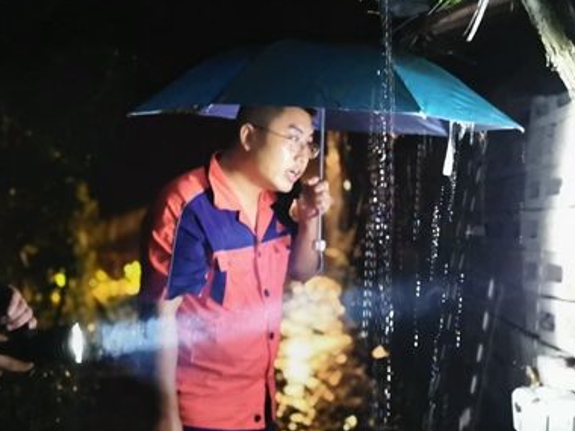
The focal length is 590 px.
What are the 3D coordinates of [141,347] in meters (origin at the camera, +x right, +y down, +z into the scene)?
(-0.84, 0.76, 3.38)

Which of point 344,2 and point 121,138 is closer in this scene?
point 344,2

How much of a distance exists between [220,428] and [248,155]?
5.28 ft

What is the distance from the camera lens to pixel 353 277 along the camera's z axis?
10.4 metres

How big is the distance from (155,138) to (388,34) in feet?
13.4

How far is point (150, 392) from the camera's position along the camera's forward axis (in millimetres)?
3374

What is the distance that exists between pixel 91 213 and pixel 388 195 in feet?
13.8

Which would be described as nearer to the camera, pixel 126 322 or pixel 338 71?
pixel 338 71

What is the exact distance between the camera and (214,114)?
15.4ft

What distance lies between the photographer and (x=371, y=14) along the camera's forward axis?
454 centimetres

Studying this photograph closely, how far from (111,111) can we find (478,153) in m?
4.17

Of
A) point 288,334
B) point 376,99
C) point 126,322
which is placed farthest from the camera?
point 288,334

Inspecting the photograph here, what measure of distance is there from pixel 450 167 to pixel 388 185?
15.0ft

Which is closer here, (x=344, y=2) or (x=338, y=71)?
(x=338, y=71)

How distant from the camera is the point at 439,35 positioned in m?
4.98

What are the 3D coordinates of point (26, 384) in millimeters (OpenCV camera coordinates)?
(-2462, 1598, 5505)

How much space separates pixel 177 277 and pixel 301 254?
1.03 metres

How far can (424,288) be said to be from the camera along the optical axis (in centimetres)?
680

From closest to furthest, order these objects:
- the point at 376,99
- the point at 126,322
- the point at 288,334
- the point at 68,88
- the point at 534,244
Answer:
1. the point at 376,99
2. the point at 534,244
3. the point at 68,88
4. the point at 126,322
5. the point at 288,334

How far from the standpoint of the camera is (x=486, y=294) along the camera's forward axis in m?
5.33

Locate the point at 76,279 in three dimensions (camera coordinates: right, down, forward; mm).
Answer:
(-2386, 718, 6627)

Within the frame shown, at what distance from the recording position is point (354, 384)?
8066 millimetres

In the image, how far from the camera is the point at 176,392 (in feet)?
10.8
